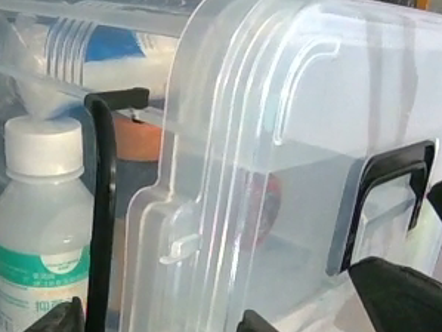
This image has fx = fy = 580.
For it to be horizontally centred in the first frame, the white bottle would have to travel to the right.
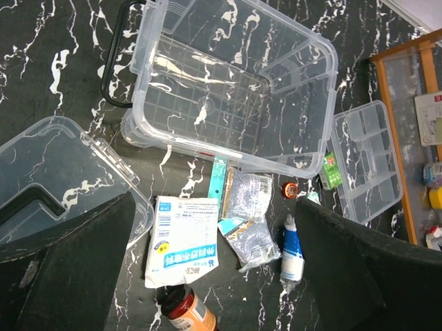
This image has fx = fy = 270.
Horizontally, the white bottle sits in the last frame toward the right.
